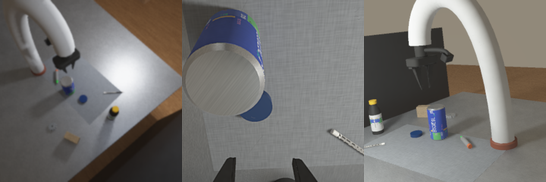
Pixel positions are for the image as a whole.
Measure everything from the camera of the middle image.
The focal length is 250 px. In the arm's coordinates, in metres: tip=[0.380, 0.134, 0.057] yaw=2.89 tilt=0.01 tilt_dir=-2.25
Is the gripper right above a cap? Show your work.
Cap: pixel (259, 109)
Spot straight below the gripper: (259, 92)
Gap right in the image ≈ 0.008 m
Gap up in the image ≈ -0.092 m
Image right, in the arm's axes = (cos(yaw), sin(yaw)) = (cos(2.89), sin(2.89)) = (-0.969, 0.249)
Image up, in the arm's axes = (-sin(yaw), cos(yaw)) = (-0.249, -0.969)
Move = gap right · image right + gap up · image up = 0.008 · (-0.969, 0.249) + (-0.092) · (-0.249, -0.969) = (0.015, 0.091) m
Target = tip + move = (0.380, 0.134) + (0.015, 0.091) = (0.395, 0.225) m
Length of the move = √(0.015² + 0.091²) = 0.092 m
Lined up (within 0.02 m)? 0.092 ≥ 0.02, so no
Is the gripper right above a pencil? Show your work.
Pencil: pixel (356, 147)
Spot straight below the gripper: (259, 92)
Gap right in the image ≈ 0.160 m
Gap up in the image ≈ -0.163 m
Image right, in the arm's axes = (cos(yaw), sin(yaw)) = (cos(2.89), sin(2.89)) = (-0.969, 0.249)
Image up, in the arm's axes = (-sin(yaw), cos(yaw)) = (-0.249, -0.969)
Move = gap right · image right + gap up · image up = 0.160 · (-0.969, 0.249) + (-0.163) · (-0.249, -0.969) = (-0.114, 0.198) m
Target = tip + move = (0.380, 0.134) + (-0.114, 0.198) = (0.266, 0.332) m
Length of the move = √((-0.114)² + 0.198²) = 0.228 m
Lined up (within 0.02 m)? 0.228 ≥ 0.02, so no
